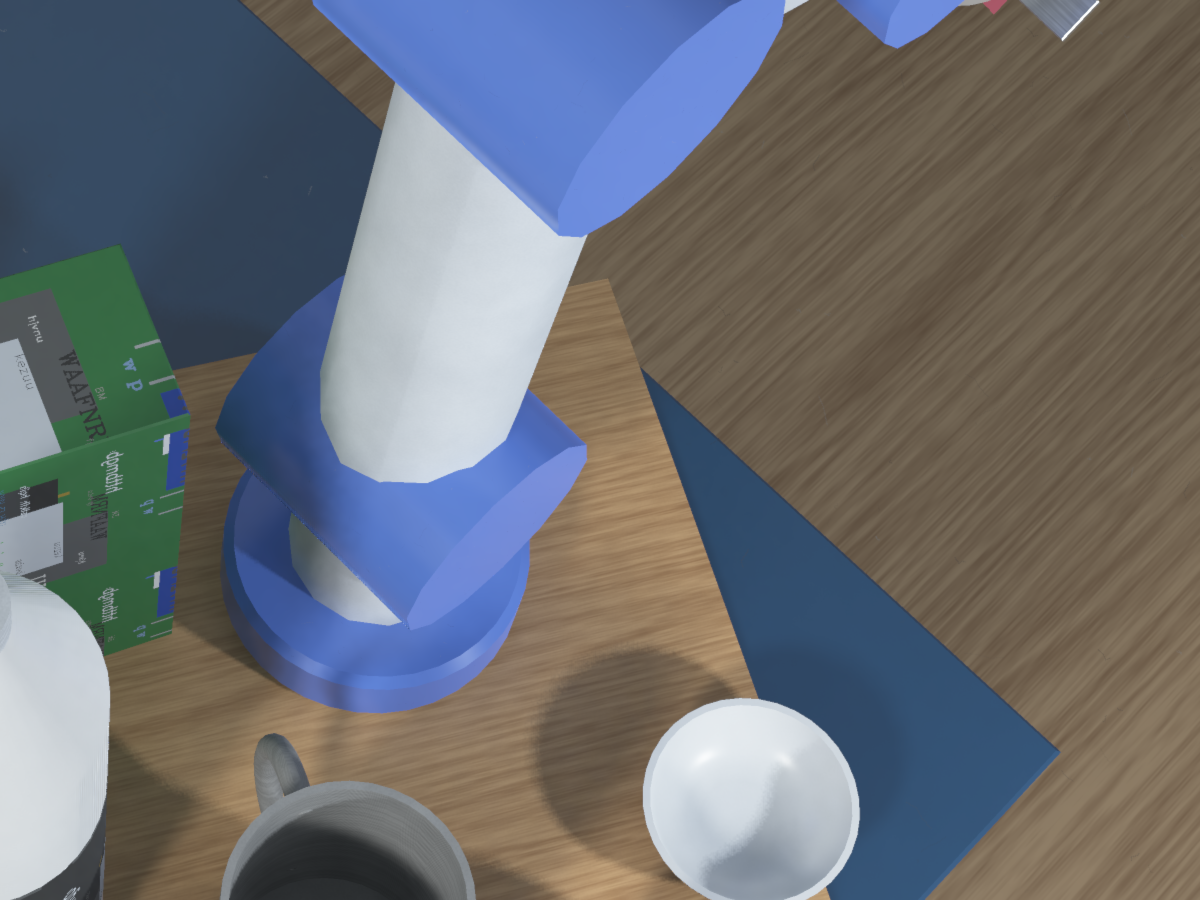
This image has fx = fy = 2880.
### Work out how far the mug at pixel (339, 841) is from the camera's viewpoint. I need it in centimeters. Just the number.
107.8

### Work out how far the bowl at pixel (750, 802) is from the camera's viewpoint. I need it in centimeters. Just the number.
116.3

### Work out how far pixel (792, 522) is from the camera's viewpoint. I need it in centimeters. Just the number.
122.8

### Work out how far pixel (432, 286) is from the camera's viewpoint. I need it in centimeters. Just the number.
90.8

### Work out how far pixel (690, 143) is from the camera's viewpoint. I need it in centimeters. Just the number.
85.8

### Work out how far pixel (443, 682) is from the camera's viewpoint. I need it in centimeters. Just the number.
114.1

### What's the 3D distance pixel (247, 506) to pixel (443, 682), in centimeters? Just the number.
10.5

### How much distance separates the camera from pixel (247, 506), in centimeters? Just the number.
114.8

